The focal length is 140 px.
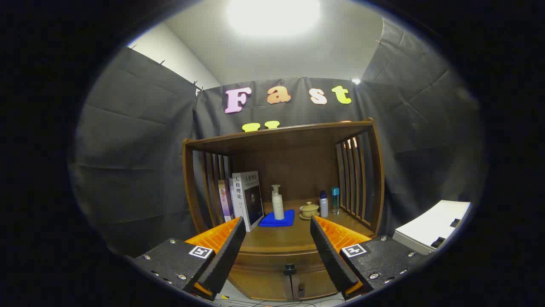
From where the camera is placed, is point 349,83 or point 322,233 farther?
point 349,83

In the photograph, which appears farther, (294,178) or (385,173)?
(385,173)

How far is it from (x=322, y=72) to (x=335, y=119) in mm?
1686

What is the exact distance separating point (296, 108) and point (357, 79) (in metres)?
0.96

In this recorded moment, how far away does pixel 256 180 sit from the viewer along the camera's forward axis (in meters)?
0.56

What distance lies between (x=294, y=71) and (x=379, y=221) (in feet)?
9.12

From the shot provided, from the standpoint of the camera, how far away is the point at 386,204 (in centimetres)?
88.9

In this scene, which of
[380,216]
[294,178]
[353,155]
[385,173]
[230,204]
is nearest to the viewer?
[380,216]

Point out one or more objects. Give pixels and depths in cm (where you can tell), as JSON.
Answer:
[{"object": "small lidded cup", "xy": [309, 209], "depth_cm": 50.3}, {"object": "small dark knob", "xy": [290, 269]}, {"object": "brown wooden cabinet", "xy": [281, 153], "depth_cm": 64.9}, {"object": "countertop", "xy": [281, 238], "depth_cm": 37.9}, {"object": "white box", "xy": [432, 226]}, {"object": "white pump bottle", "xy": [278, 204], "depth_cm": 53.4}]

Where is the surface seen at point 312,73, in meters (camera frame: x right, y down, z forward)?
(0.691, -1.836, 2.093)

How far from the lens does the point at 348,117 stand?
1153mm

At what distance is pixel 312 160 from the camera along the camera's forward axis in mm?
640

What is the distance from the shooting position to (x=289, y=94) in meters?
1.23

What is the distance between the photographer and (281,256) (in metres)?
0.28

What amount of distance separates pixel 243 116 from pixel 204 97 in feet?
1.78

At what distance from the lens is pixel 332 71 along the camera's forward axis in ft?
6.26

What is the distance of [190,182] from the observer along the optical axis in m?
0.33

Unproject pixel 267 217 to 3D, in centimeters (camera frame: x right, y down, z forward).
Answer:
(-3.4, 28.3, 54.5)
